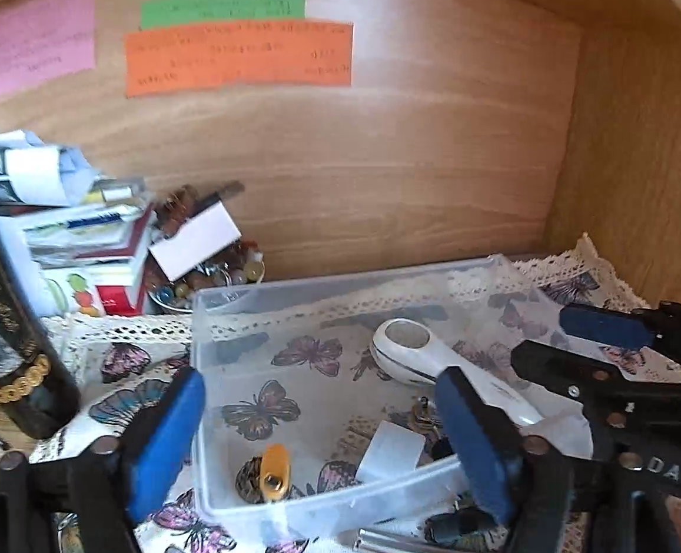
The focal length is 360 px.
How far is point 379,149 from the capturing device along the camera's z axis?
1.155 ft

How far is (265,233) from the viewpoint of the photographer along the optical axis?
1.197 ft

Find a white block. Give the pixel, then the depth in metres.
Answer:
(389, 453), 0.178 metres

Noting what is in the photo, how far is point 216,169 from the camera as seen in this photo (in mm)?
316

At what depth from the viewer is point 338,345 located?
0.301 m

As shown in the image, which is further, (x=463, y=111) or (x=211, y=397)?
(x=463, y=111)

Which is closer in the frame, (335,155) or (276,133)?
(276,133)

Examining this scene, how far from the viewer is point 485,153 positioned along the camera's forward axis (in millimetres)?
386

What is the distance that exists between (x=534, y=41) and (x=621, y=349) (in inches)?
14.24

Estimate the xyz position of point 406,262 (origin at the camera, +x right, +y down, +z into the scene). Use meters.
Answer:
(0.080, -0.018, 0.437)

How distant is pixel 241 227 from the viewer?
0.353 meters

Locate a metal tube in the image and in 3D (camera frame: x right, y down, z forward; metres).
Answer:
[424,547], at (0.049, 0.149, 0.155)

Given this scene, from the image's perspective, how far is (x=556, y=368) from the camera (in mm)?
130

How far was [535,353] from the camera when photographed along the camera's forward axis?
0.470ft

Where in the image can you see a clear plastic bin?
(226,321)

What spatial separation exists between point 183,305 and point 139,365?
0.061 meters

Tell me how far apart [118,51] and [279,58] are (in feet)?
0.481

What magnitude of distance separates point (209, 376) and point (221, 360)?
0.019 meters

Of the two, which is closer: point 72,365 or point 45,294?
point 45,294

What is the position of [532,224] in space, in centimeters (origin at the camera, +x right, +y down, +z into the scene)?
(27.8, -7.4, 46.6)
